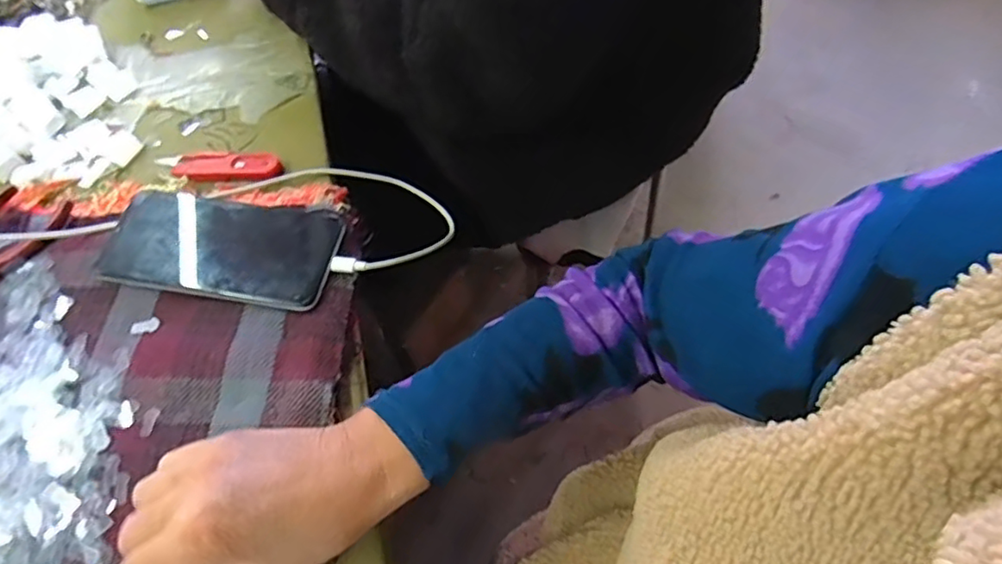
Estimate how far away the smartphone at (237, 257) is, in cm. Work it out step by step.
Edge pixels: (108, 239), (330, 275)
Actual size across the line of sight ≈ 15.5 cm
Apparent size = sqrt((330 - 108)^2 + (275 - 239)^2) = 225 px
Focal length ≈ 610 px
Depth = focal length * actual size / apparent size = 610 * 15.5 / 225 = 42.0 cm
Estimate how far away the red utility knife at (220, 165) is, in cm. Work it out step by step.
Edge pixels: (171, 167), (284, 167)
Actual size across the line of sight ≈ 8.9 cm
Apparent size = 284 - 171 = 113 px
Depth = focal length * actual size / apparent size = 610 * 8.9 / 113 = 48.0 cm
